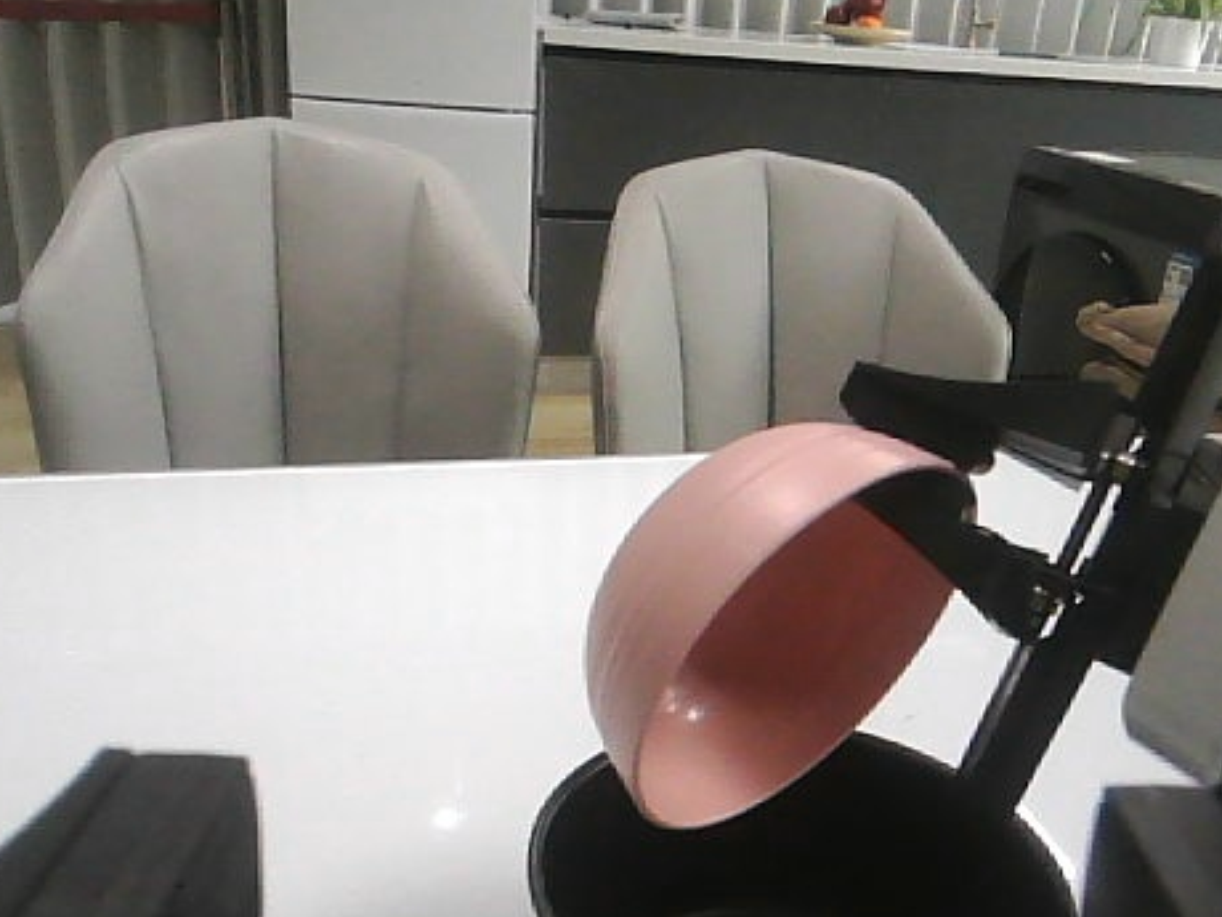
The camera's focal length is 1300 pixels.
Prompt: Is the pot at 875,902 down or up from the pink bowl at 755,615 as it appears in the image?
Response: Down.

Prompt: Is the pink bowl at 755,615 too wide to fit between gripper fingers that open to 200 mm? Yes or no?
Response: No.

